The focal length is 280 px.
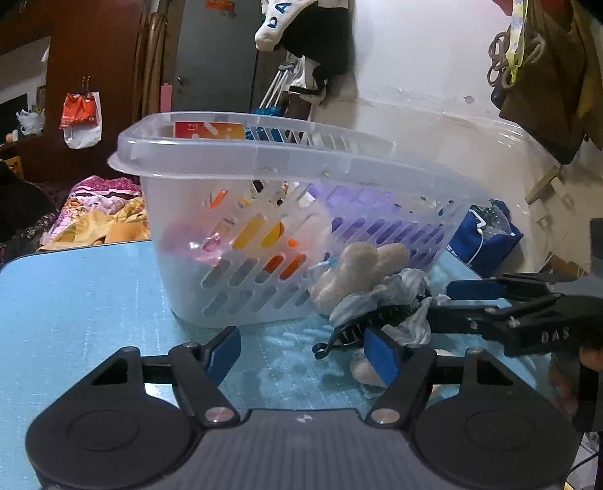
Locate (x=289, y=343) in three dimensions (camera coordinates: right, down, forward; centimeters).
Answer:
(-0.9, 5.3, 19.6)

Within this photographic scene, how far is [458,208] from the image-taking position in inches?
7.95

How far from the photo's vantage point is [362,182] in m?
0.141

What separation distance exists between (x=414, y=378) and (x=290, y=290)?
0.416ft

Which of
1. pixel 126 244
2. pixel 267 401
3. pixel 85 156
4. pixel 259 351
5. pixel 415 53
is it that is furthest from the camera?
pixel 85 156

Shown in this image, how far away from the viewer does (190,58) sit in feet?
5.755

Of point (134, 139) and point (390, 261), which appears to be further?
point (390, 261)

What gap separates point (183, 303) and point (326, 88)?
1.461 meters

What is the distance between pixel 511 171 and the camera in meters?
0.595

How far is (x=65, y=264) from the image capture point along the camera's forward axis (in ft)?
0.676

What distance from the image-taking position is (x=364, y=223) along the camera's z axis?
173 millimetres

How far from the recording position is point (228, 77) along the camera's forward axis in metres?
2.036

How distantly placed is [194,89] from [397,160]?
240.6 centimetres

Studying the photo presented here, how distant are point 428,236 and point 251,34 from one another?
2712 mm

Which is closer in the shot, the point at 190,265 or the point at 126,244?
the point at 190,265

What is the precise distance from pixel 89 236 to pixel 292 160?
2.622 feet

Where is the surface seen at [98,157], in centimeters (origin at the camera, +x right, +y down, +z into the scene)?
(-156.6, -85.5, 162.4)

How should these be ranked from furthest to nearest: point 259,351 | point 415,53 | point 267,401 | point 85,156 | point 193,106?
point 193,106
point 85,156
point 415,53
point 259,351
point 267,401

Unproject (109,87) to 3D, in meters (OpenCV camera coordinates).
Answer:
(-1.420, -1.334, 1.376)

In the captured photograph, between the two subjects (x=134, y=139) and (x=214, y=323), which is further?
(x=214, y=323)

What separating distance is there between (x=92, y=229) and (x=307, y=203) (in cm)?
81.4

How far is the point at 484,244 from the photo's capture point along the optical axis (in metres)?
0.581

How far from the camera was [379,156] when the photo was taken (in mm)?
325
